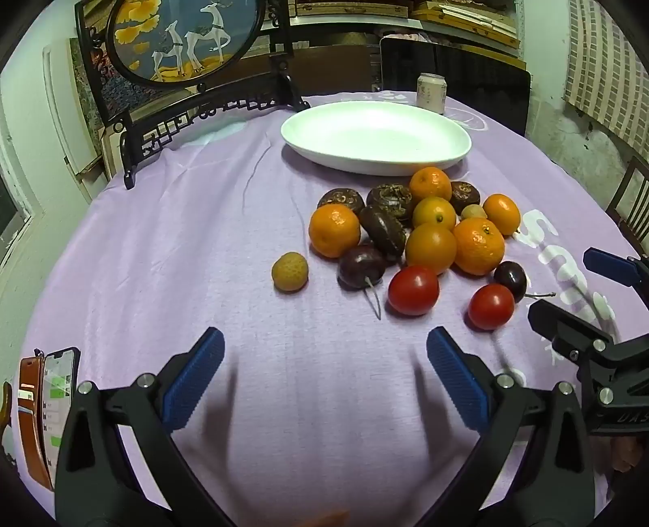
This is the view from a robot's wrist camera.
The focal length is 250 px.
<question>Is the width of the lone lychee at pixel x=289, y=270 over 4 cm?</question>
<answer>no</answer>
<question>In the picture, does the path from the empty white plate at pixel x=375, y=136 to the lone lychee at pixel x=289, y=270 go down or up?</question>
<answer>down</answer>
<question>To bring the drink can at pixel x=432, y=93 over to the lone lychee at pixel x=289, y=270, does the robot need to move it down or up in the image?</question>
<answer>down</answer>
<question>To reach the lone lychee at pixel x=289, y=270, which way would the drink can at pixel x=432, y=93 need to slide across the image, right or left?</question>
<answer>left</answer>
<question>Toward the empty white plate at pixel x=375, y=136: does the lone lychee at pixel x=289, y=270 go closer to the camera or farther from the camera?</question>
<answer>farther</answer>
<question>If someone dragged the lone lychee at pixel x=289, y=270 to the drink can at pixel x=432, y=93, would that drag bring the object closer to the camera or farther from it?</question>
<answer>farther</answer>
